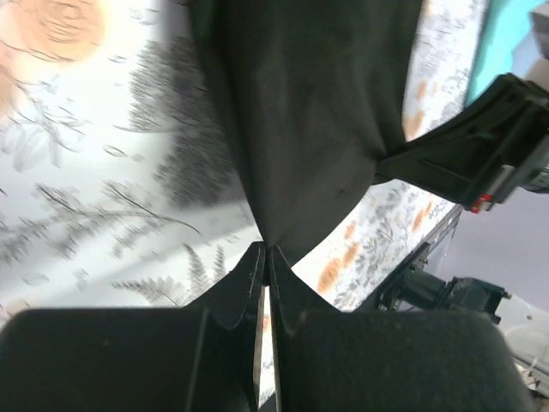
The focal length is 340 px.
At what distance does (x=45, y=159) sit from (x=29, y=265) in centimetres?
4.4

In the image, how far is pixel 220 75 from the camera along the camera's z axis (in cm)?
16.2

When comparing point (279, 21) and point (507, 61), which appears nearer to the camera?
point (279, 21)

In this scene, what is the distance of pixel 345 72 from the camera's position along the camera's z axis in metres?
0.24

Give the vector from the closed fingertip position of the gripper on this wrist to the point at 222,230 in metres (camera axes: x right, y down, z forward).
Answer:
(-0.027, -0.005, 0.062)

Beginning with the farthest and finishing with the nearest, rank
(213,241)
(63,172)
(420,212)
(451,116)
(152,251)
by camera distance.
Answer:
(420,212) → (451,116) → (213,241) → (152,251) → (63,172)

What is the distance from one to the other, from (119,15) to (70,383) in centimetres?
13.8

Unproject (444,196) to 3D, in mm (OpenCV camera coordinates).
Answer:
(158, -11, 298)

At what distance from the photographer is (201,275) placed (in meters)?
0.21

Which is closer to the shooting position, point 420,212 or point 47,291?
point 47,291

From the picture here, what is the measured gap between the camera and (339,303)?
1.340ft

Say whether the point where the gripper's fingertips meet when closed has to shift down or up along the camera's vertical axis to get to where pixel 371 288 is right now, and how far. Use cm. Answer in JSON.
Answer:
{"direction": "down", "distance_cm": 9.7}

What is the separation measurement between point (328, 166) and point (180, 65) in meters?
0.13

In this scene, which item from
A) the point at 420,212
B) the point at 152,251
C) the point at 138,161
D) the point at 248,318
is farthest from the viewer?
the point at 420,212

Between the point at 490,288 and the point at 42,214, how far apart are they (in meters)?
0.57

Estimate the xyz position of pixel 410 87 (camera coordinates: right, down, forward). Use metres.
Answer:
(0.146, -0.124, 0.342)

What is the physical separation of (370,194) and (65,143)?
0.30 meters

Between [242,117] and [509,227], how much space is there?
29.77 inches

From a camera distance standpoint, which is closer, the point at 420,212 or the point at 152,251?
the point at 152,251

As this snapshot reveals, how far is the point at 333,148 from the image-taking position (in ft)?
0.81

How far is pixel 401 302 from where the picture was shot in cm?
59.5

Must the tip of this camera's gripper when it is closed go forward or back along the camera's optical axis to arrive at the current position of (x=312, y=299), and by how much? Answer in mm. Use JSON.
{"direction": "back", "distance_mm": 65}

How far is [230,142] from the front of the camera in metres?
0.17

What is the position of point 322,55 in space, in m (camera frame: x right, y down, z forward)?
(0.035, -0.098, 0.214)

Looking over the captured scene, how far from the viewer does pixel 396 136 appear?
0.30 meters

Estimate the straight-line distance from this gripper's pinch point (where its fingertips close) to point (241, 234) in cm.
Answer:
8.0

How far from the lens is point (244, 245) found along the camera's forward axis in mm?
234
